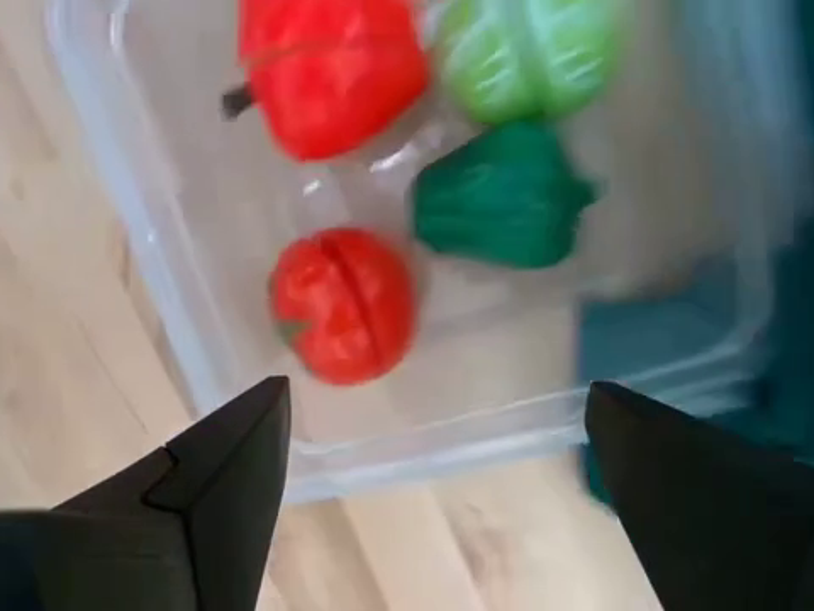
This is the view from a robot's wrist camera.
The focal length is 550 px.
in the picture, is the green pepper at x=501, y=196 down or up relative to the red tomato at x=343, y=304? Format: JSON
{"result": "up"}
Going by the photo, to move the pale green leafy toy vegetable to where the red pepper at x=331, y=56 is, would you go right or left? Format: JSON
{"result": "left"}
In the picture, would the red tomato at x=343, y=304 be moved right or left to get to the pale green leafy toy vegetable? Format: JSON
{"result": "right"}
Is the robot hand farther left than the green pepper at x=501, y=196? Format: JSON
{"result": true}
